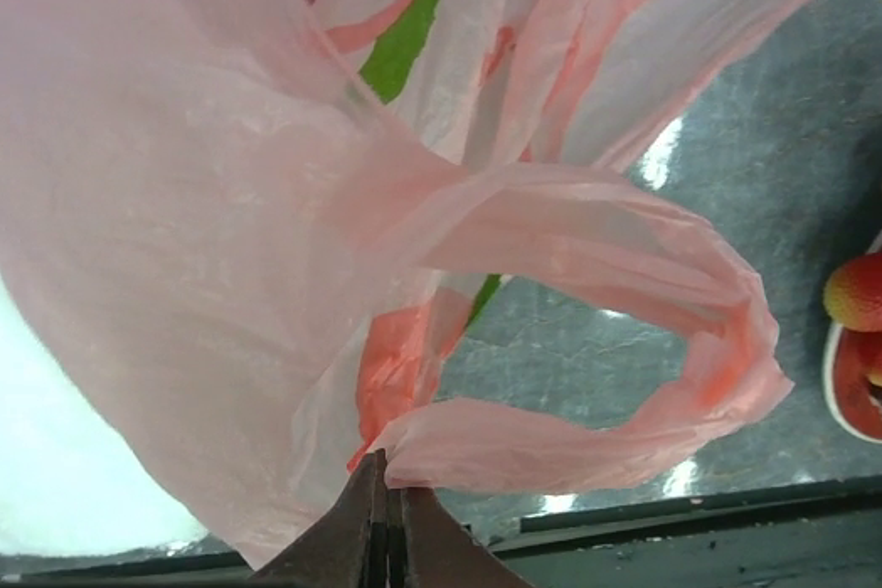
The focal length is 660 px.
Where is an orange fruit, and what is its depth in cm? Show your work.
Pixel: (871, 295)
Edges: (871, 255), (871, 331)
Apparent size = 331 - 255 = 76 px
True size ≈ 3.7 cm
Distance from the camera = focal length × true size / apparent size = 660 × 3.7 / 76 = 32.1 cm
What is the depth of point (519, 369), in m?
0.351
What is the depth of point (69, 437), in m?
0.250
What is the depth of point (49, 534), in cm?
27.7
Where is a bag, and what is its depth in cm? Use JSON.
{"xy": [135, 196], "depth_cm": 20.4}
